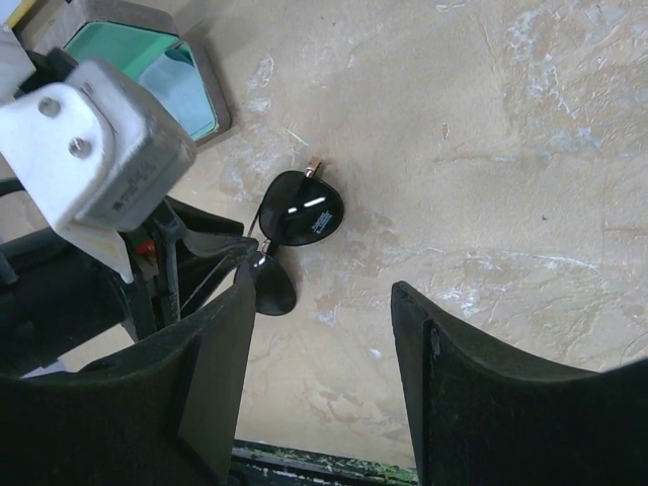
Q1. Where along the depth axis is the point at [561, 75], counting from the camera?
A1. Estimated at 19.2 cm.

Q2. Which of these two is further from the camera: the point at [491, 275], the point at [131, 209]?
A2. The point at [491, 275].

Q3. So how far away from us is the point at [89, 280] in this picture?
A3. Looks like 17.5 cm.

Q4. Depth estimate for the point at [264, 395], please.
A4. Around 39.5 cm.

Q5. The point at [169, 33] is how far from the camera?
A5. Somewhere near 26.9 cm.

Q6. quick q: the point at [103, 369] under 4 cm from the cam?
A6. no

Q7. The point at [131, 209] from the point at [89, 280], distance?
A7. About 6.6 cm apart.

